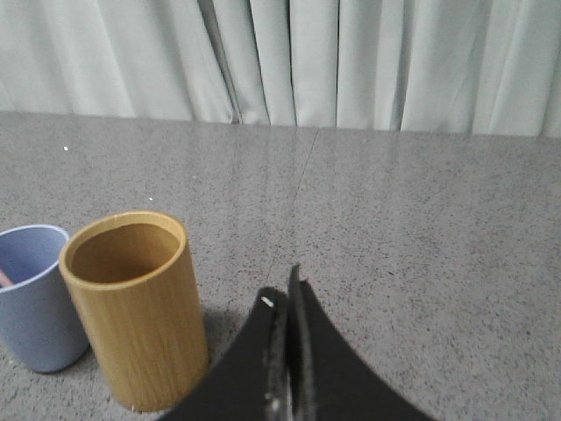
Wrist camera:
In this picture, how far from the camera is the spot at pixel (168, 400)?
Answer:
31.8 centimeters
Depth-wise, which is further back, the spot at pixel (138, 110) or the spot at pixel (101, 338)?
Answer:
the spot at pixel (138, 110)
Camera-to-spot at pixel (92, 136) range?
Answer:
76.4 centimeters
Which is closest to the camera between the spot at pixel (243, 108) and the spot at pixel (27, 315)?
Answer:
the spot at pixel (27, 315)
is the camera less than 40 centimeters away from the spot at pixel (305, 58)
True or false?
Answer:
false
